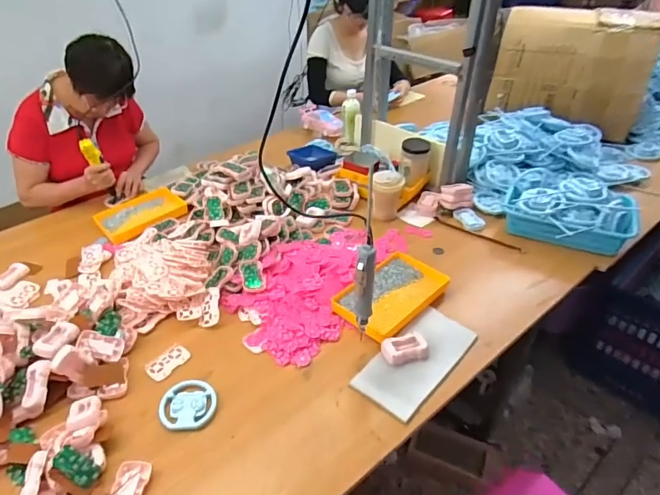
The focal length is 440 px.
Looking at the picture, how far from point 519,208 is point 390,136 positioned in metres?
0.458

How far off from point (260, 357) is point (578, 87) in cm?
142.9

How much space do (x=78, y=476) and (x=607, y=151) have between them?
66.92 inches

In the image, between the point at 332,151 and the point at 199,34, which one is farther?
the point at 199,34

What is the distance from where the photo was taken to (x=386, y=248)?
1191 mm

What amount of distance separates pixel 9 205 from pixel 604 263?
2.429m

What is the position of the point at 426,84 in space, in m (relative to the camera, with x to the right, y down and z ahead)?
(0.446, -0.767, 2.146)

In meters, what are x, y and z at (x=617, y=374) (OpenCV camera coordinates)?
(1.030, 0.461, 1.736)

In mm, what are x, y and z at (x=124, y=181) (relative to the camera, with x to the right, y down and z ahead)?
(-679, -219, 1395)

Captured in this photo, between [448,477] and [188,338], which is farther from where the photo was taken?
[448,477]

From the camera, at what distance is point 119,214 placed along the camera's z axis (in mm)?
1297

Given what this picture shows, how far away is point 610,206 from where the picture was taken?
1143mm

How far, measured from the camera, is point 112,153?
56.30 inches

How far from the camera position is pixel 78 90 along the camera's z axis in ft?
3.886

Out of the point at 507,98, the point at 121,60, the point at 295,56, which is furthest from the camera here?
the point at 295,56

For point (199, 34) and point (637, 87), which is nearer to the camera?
point (637, 87)

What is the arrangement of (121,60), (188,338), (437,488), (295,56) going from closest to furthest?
(188,338) < (121,60) < (437,488) < (295,56)

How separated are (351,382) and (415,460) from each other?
2.582 ft

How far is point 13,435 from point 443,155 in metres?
1.211

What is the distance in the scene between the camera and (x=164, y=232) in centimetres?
119.0

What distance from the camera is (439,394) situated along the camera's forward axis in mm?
839

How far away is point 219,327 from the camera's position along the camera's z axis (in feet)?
3.196

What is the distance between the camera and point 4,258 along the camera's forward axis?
126.7 cm
